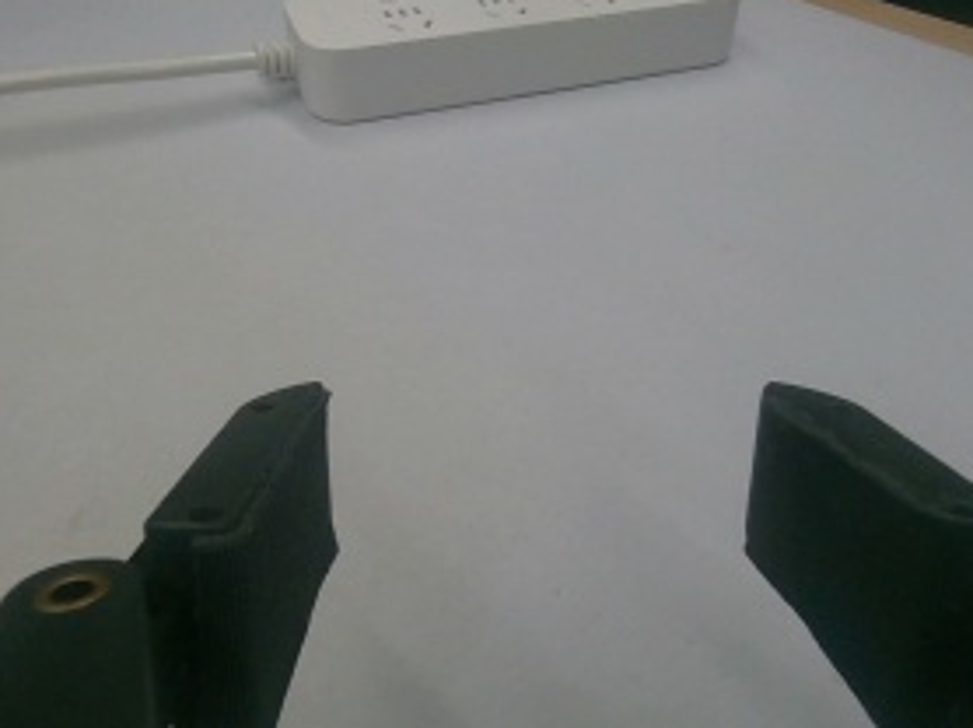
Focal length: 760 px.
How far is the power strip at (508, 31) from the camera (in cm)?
32.8
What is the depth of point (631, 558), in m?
0.171
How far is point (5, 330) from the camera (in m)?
0.221
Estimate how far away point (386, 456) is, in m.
0.190
